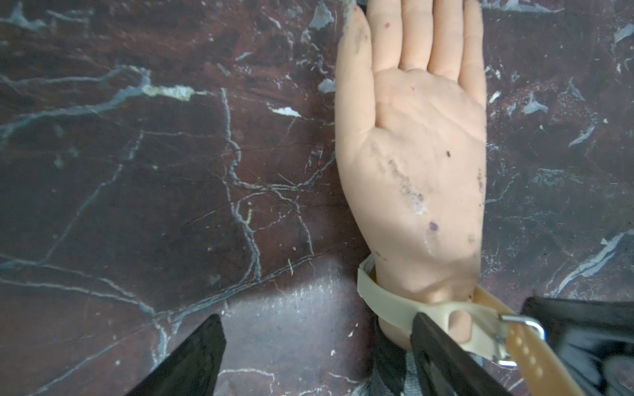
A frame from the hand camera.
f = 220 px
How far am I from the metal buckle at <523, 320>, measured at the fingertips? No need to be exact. 8 cm
